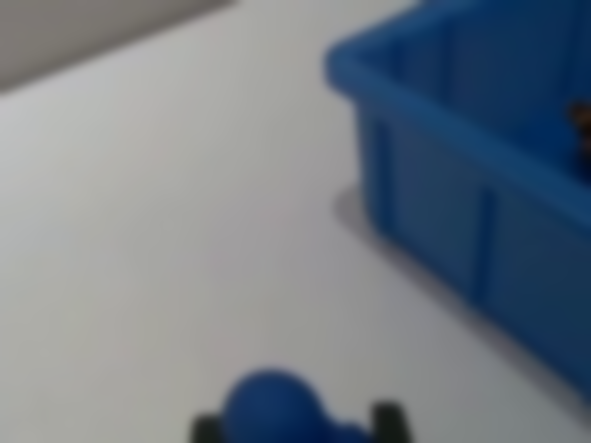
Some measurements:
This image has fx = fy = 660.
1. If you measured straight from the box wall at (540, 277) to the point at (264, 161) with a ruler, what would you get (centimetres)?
14.6 cm
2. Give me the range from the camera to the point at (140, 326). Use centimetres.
22.9 cm
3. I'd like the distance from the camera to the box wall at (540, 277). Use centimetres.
17.9 cm
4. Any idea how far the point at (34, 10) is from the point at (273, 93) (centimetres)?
14.7 cm
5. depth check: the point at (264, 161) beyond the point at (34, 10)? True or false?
False
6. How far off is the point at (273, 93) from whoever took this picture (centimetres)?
33.5 cm
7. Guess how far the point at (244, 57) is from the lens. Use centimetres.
36.6 cm
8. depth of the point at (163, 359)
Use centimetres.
21.8 cm
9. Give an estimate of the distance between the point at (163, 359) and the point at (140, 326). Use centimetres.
1.8 cm
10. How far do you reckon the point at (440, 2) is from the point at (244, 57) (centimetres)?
16.1 cm
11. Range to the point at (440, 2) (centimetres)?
22.6 cm
